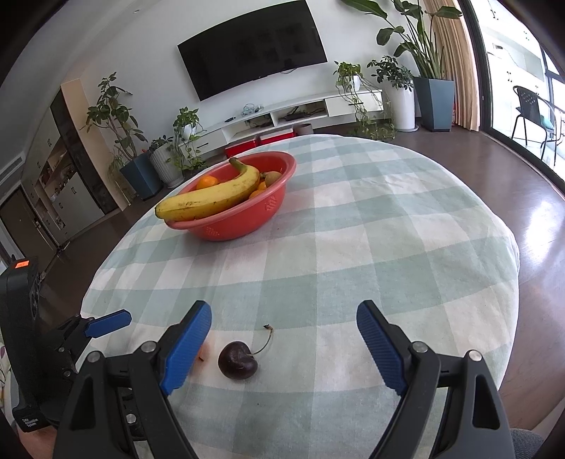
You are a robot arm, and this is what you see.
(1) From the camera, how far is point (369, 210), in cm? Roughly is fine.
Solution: Approximately 24 centimeters.
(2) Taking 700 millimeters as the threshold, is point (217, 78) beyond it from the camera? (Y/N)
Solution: Y
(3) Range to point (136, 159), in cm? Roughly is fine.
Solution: Close to 190 centimeters.
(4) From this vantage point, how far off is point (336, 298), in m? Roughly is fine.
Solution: About 0.17 meters from the camera.
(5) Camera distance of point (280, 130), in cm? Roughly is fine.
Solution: The depth is 190 centimeters.
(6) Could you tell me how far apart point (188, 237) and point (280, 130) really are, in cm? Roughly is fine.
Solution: About 194 centimeters apart.
